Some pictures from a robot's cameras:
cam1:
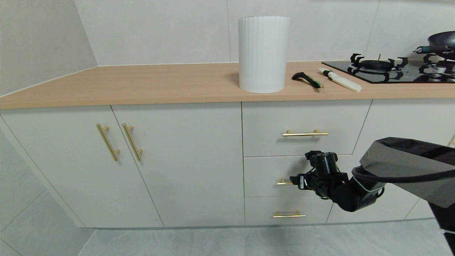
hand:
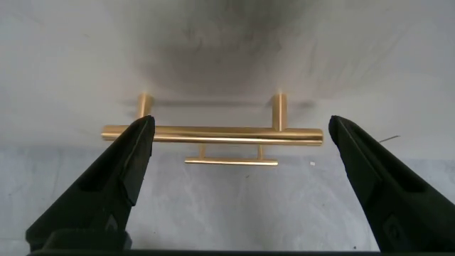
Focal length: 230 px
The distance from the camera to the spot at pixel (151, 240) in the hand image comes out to 53.3 cm.
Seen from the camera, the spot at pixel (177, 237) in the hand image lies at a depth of 53.0 cm.
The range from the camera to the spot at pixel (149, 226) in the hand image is 53.8 cm.
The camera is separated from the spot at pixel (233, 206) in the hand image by 54.1 cm.
